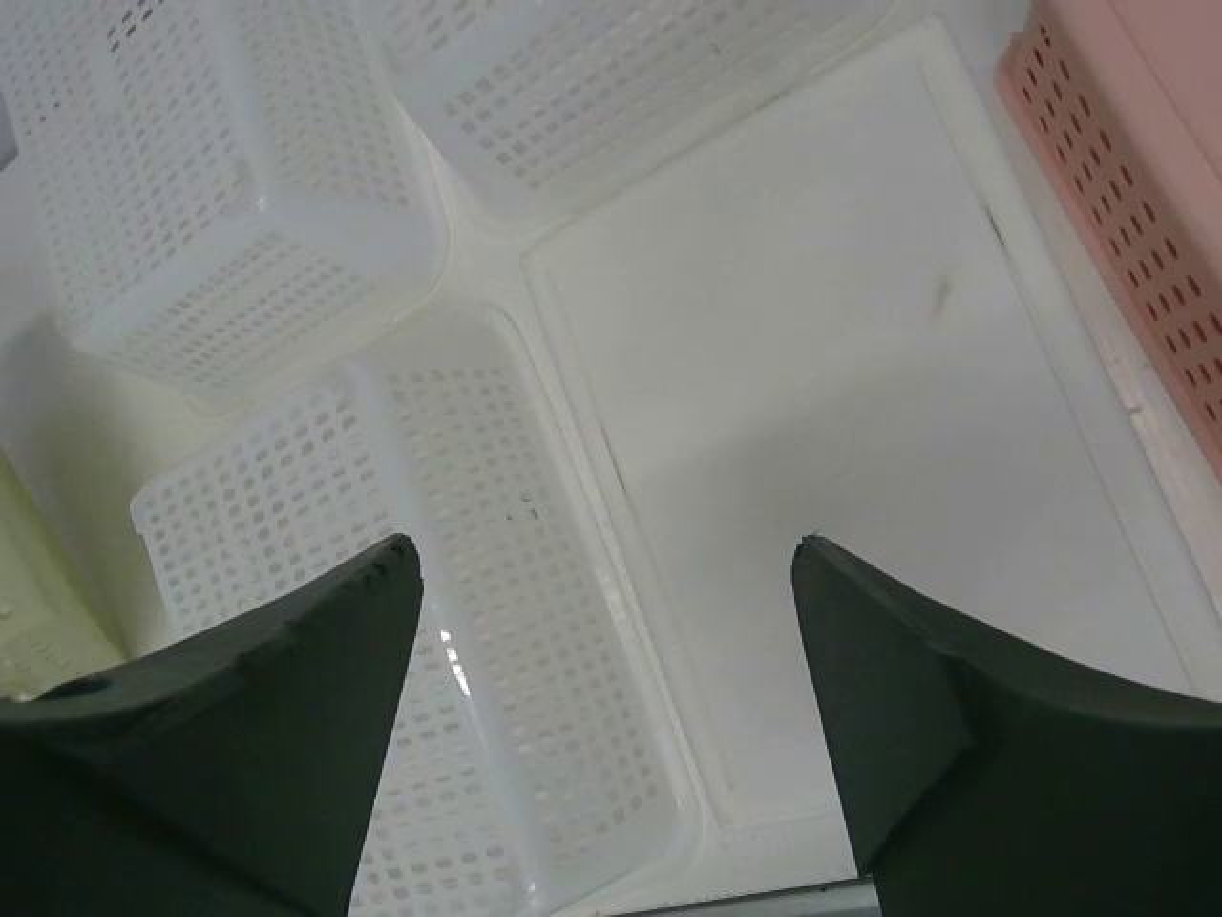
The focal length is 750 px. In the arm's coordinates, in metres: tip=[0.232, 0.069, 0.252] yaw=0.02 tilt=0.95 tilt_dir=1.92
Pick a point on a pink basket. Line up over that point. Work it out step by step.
Pink basket: pixel (1146, 172)
Spot straight below the gripper: (775, 508)
Gap right in the picture ≈ 0.121 m
Gap up in the picture ≈ 0.113 m
Picture right, in the arm's axes = (cos(yaw), sin(yaw)) = (cos(0.02), sin(0.02)) = (1.000, 0.020)
Picture up, in the arm's axes = (-sin(yaw), cos(yaw)) = (-0.020, 1.000)
Move = gap right × picture right + gap up × picture up = 0.121 × (1.000, 0.020) + 0.113 × (-0.020, 1.000) = (0.119, 0.115) m
New position = tip + move = (0.232, 0.069) + (0.119, 0.115) = (0.351, 0.184) m
Distance to move = √(0.119² + 0.115²) = 0.165 m
Lined up before moving (within 0.02 m)? 0.165 ≥ 0.02, so no
